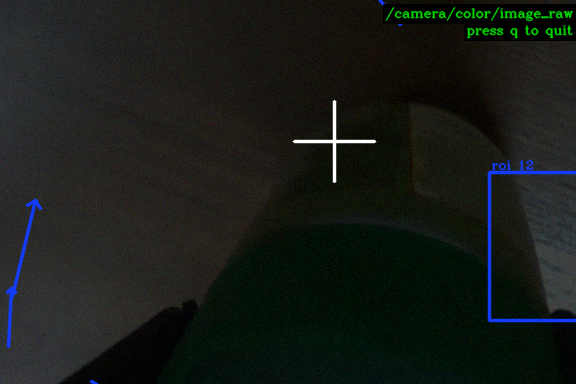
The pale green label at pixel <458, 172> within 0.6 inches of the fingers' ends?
no
